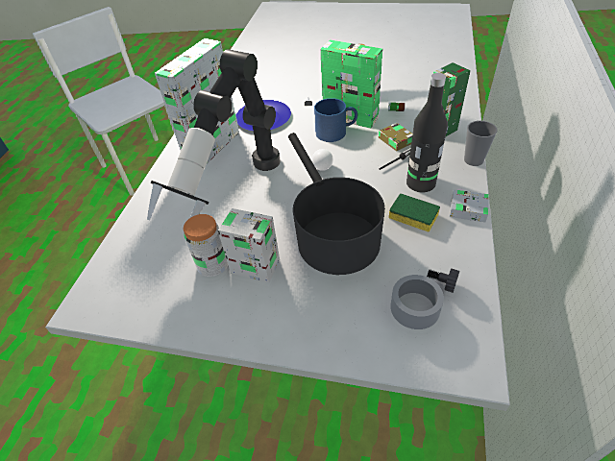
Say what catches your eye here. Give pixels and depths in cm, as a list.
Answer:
- box (396, 136): 128.1 cm
- sponge (414, 212): 106.8 cm
- pot (336, 220): 110.3 cm
- jar (205, 245): 93.0 cm

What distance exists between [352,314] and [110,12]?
7.573ft

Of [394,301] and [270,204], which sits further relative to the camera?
[270,204]

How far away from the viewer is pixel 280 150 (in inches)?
51.81

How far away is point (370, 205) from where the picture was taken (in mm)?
1049

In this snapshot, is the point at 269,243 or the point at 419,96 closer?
the point at 269,243

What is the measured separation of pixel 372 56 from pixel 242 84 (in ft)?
1.27

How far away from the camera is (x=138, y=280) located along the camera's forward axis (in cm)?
101.7

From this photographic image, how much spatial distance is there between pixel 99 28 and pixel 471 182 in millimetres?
2202

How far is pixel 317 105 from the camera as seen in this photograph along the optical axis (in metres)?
1.31

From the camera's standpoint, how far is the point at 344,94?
1.32 metres

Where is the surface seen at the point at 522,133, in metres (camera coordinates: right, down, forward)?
(0.740, -0.336, 1.555)

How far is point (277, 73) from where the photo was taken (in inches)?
64.12

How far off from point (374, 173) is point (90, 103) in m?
1.96

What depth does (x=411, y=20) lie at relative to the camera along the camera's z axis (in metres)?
1.86

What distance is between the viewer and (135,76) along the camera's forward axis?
2663 mm

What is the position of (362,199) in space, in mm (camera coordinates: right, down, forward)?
(131, -73, 1060)

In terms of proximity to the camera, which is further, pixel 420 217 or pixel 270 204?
pixel 270 204
